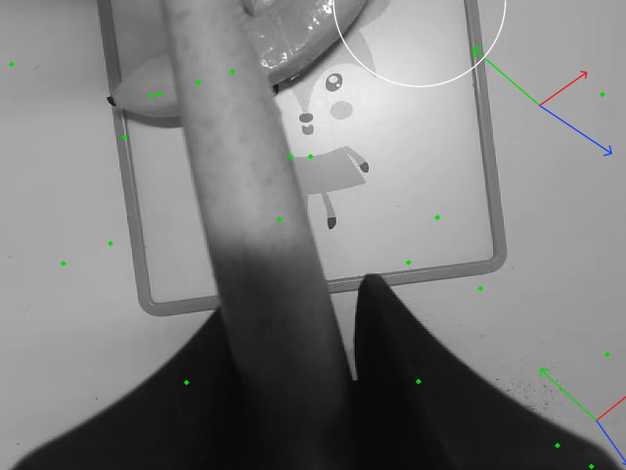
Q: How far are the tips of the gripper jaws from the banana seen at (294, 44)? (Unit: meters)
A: I'd put it at 0.180 m.
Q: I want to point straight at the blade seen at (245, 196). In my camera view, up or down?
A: It has to go up to point at the blade seen at (245, 196).
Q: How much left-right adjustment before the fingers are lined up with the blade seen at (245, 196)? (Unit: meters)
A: My estimate is 0.011 m left.
